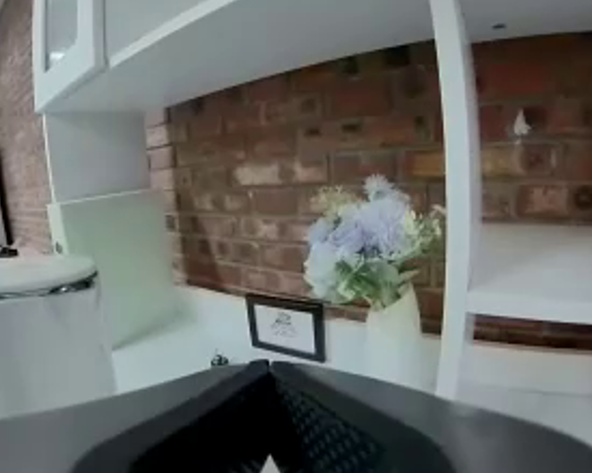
> So which is further, the point at column 194, row 160 or the point at column 65, row 349?
point at column 194, row 160
> So which is further, the point at column 222, row 7 or the point at column 263, row 250?
point at column 263, row 250
> So which is further, the point at column 156, row 104 or the point at column 547, row 201?
point at column 156, row 104
> Can you estimate how far the point at column 156, row 104 is from the point at column 222, row 7? Answer in centimetres. Digits only.
46.0
> Report the depth value at the point at column 388, row 110. Answer in centimetres. Digits only.
50.2
> How far does the point at column 194, row 160 sit from the point at column 263, row 250? Answer in centimetres. Digits only.
28.5
> Distance from the point at column 388, row 110 to the point at column 65, row 349? Answer in centimetres. Digits only.
52.9
